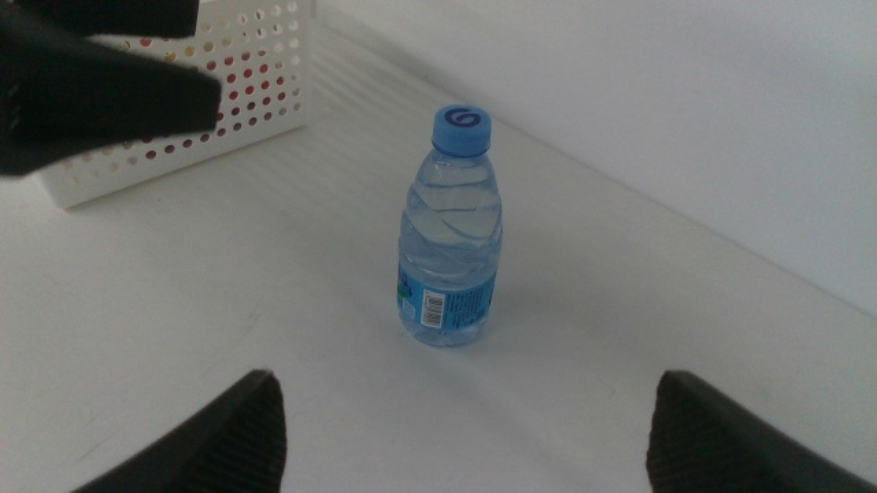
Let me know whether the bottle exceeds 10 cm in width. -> No.
